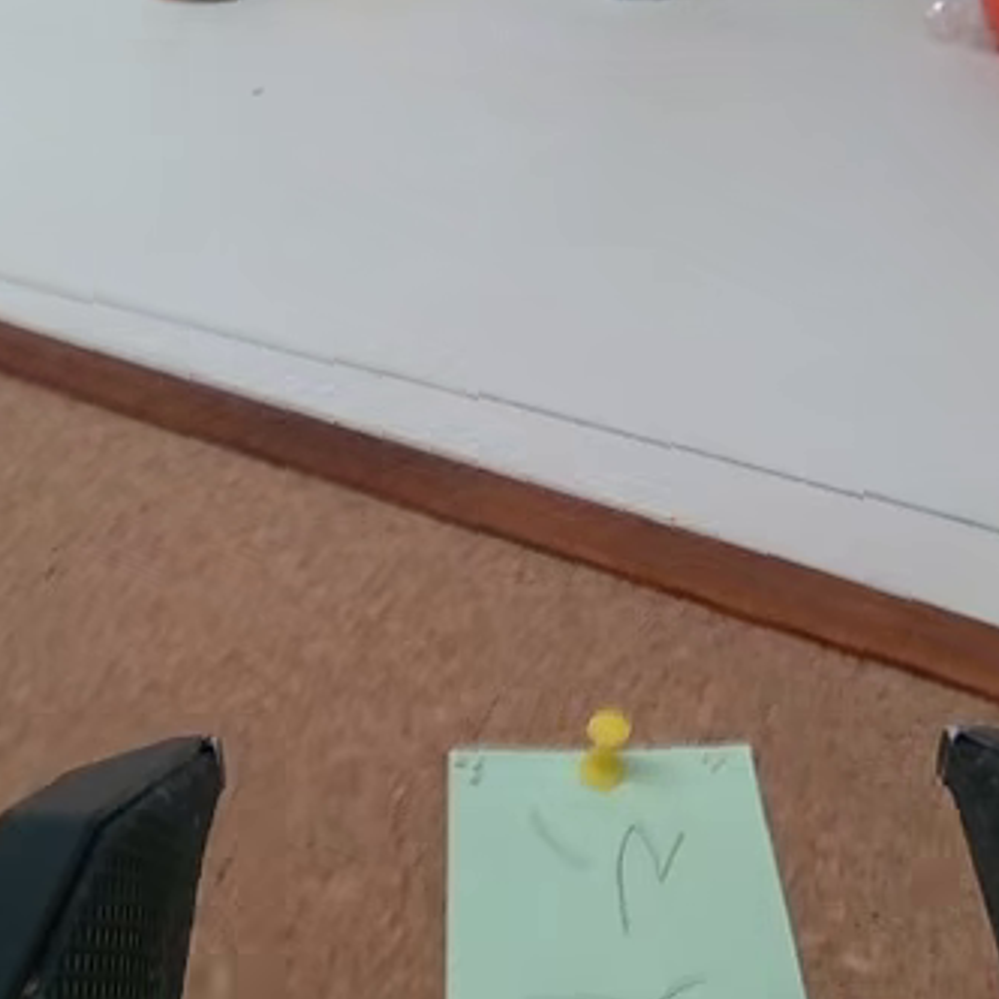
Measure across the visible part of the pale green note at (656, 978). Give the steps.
Real size ≈ 5.0 cm
Opposite edges: (450, 980), (799, 977)
Size in pixels = √((799 − 450)² + (980 − 977)²) = 349 px
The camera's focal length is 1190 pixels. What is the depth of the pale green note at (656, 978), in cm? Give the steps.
Distance = focal length × real size / size in pixels = 1190 × 5.0 / 349 = 17.0 cm
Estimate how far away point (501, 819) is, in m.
0.188
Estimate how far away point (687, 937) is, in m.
0.172
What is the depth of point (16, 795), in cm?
19.2
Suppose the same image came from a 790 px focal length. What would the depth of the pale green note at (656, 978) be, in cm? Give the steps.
Distance = focal length × real size / size in pixels = 790 × 5.0 / 349 = 11.3 cm
